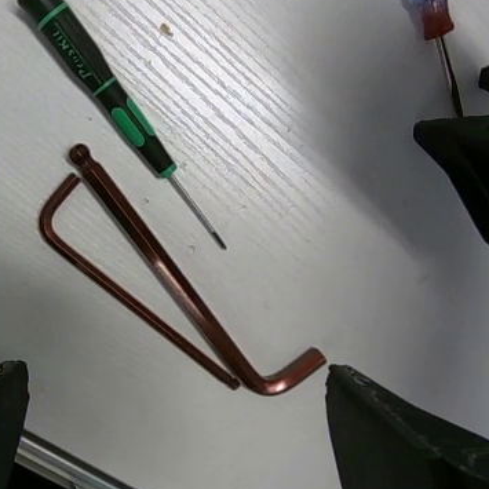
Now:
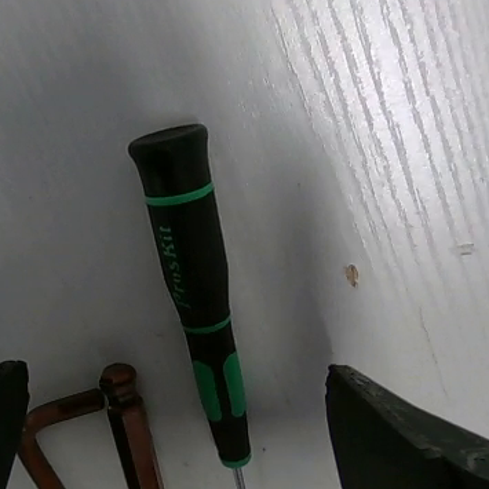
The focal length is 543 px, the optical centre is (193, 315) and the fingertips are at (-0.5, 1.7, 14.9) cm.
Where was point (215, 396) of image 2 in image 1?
[133, 126]
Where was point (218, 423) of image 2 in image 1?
[144, 147]
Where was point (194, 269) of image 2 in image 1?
[81, 49]
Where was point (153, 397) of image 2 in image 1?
[105, 161]
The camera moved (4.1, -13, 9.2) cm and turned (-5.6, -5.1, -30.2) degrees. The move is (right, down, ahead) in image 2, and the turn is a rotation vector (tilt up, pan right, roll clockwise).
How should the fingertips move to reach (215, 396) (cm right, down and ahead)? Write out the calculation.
Same point in image 1: (133, 126)
Lens distortion: small
With the camera's turn undone = (133, 126) rotated by (5.6, 5.1, 30.2) degrees = (299, 74)
Shift in y = 74 - 396 = -322 px
Pixels from centre = 74 - 315 = -241 px
Depth = (focal length · move down - pixels from centre · move ahead) / shift = (543 · (-13) - (-241) · 9.2) / (-322) = (-7059 - (-2217.2)) / (-322) = -4841.8 / (-322) = 15.0 cm
Right of the camera = (x - centre x) · depth / focal length = (215 - 193) · 15.0 / 543 = 0.6 cm
Down from the camera = (y - centre y) · depth / focal length = (396 - 315) · 15.0 / 543 = 2.2 cm
From the fingertips = (right, down, depth) - fingertips = (0.6, 2.2, 15.0) - (-0.5, 1.7, 14.9) = (1.1, 0.5, 0.1) cm
Is that point where the fingertips would close? yes
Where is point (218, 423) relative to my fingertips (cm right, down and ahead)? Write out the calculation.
Same point in image 1: (144, 147)
Lens distortion: small
With the camera's turn undone = (144, 147) rotated by (5.6, 5.1, 30.2) degrees = (298, 99)
Shift in y = 99 - 423 = -324 px
Pixels from centre = 99 - 315 = -216 px
Depth = (focal length · move down - pixels from centre · move ahead) / shift = (543 · (-13) - (-216) · 9.2) / (-324) = (-7059 - (-1987.2)) / (-324) = -5071.8 / (-324) = 15.7 cm
Right of the camera = (x - centre x) · depth / focal length = (218 - 193) · 15.7 / 543 = 0.7 cm
Down from the camera = (y - centre y) · depth / focal length = (423 - 315) · 15.7 / 543 = 3.1 cm
From the fingertips = (right, down, depth) - fingertips = (0.7, 3.1, 15.7) - (-0.5, 1.7, 14.9) = (1.2, 1.4, 0.8) cm
Is that point where the fingertips would close? maybe
